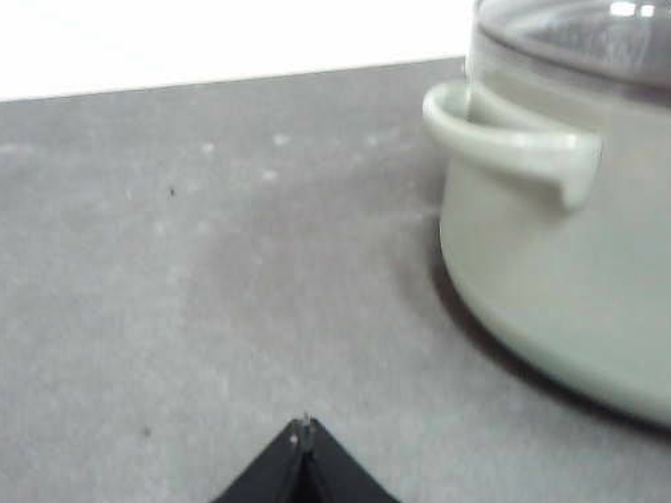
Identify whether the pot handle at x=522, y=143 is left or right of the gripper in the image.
Right.
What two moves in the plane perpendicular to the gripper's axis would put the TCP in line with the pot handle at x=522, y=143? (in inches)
Right by 2.7 in, up by 2.2 in.
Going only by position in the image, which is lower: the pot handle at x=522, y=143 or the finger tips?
The finger tips.
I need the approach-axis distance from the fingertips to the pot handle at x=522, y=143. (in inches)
3.9 in.
